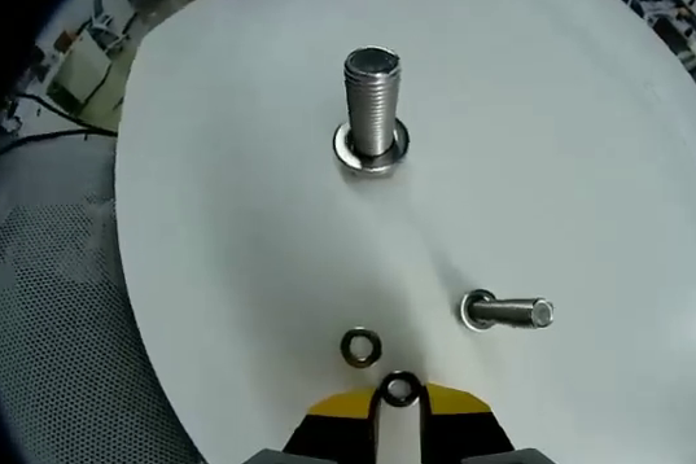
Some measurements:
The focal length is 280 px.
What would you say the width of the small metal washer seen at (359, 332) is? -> 0.8in
